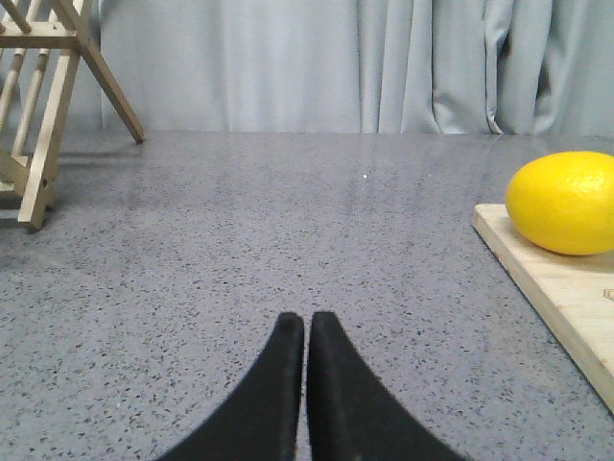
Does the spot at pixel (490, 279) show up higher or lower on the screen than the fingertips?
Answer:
higher
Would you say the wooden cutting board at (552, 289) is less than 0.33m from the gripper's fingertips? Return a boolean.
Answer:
true
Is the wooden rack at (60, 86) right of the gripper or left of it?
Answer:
left
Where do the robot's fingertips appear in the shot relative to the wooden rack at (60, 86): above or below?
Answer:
below
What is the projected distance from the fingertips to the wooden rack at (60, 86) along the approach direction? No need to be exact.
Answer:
13in
